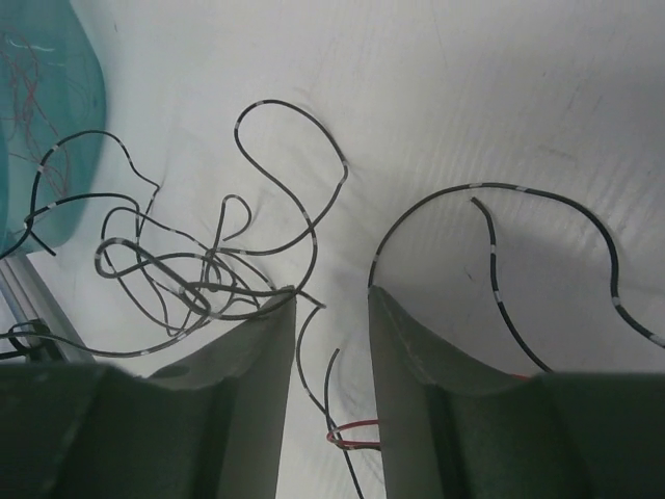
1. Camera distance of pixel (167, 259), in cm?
I'd estimate 25.8 cm.
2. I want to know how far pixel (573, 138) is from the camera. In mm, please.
It's roughly 117 mm from the lens.
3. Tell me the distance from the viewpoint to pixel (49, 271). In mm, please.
Approximately 420 mm.
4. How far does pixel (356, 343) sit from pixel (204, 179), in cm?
13.1 cm
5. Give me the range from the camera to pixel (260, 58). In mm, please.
Pixel (260, 58) sits about 197 mm away.
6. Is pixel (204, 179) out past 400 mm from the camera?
No.
